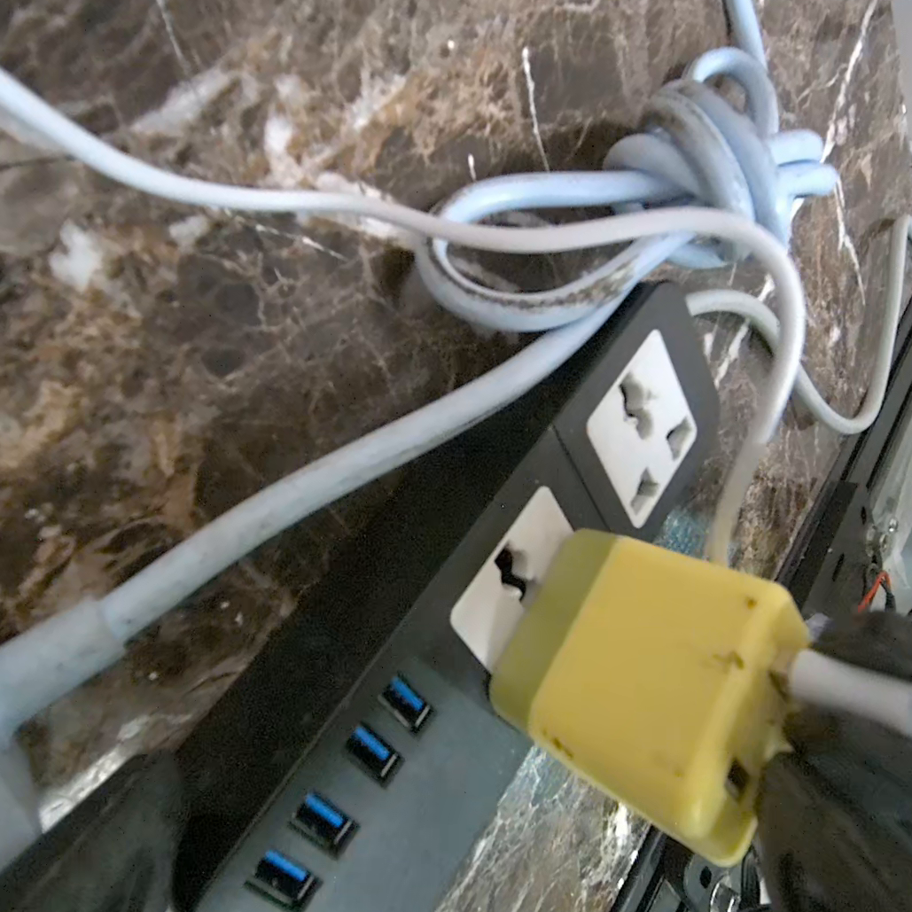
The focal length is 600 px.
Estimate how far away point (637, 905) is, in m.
0.221
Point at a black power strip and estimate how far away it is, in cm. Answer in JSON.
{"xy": [353, 757], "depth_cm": 10.2}
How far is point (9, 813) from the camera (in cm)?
7.5
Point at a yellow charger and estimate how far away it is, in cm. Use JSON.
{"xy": [630, 680], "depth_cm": 10.5}
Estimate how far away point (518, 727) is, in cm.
11.6
